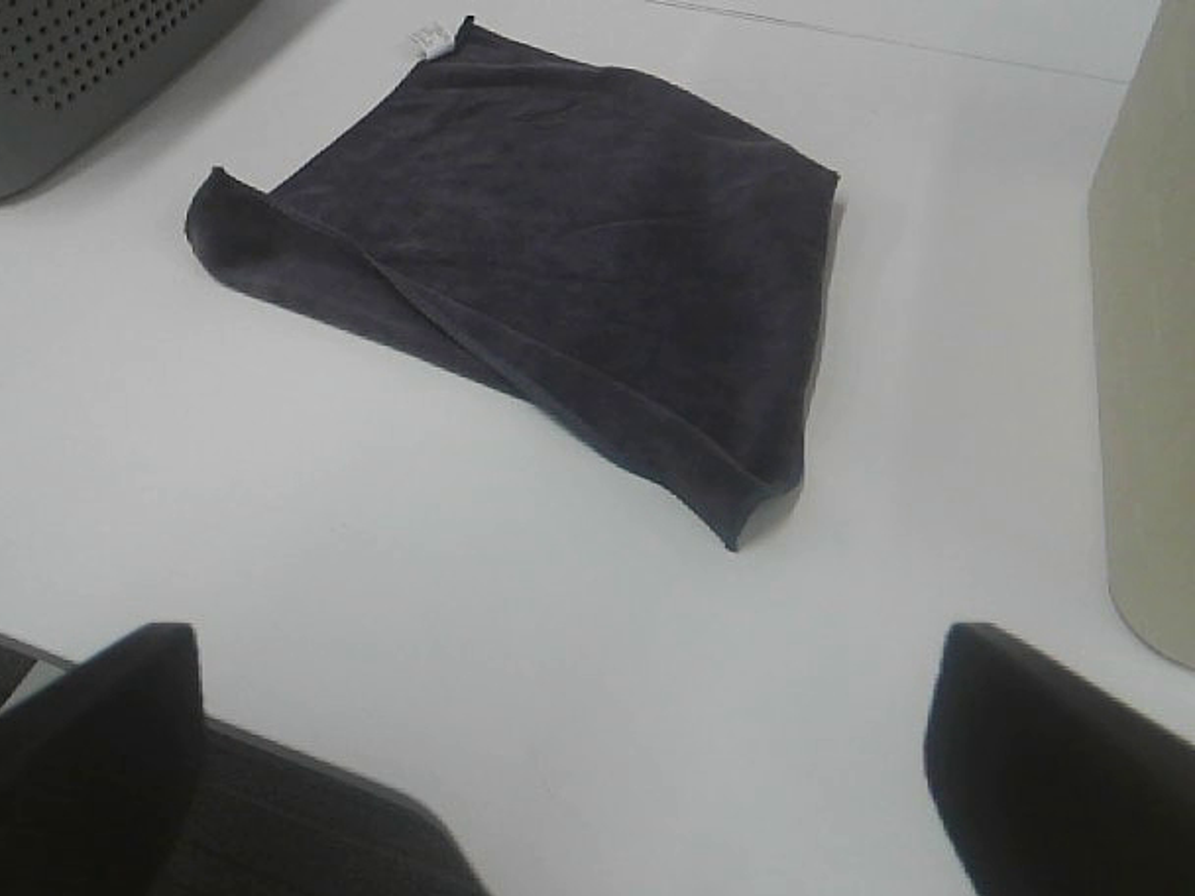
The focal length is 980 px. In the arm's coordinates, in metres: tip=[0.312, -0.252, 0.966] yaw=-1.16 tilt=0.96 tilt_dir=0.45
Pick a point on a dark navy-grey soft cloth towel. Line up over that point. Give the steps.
Dark navy-grey soft cloth towel: pixel (563, 230)
Going straight down, the gripper lands: below the image
Offset right in the image ≈ -0.008 m
Offset up in the image ≈ 0.348 m
Image right, in the arm's axes = (cos(yaw), sin(yaw)) = (cos(-1.16), sin(-1.16)) = (0.399, -0.917)
Image up, in the arm's axes = (-sin(yaw), cos(yaw)) = (0.917, 0.399)
Move = offset right · image right + offset up · image up = -0.008 · (0.399, -0.917) + 0.348 · (0.917, 0.399) = (0.316, 0.146) m
Goal = tip + move = (0.312, -0.252) + (0.316, 0.146) = (0.628, -0.106) m
Distance to move = √(0.316² + 0.146²) = 0.348 m
Lined up to begin with (within 0.02 m)? 0.348 ≥ 0.02, so no
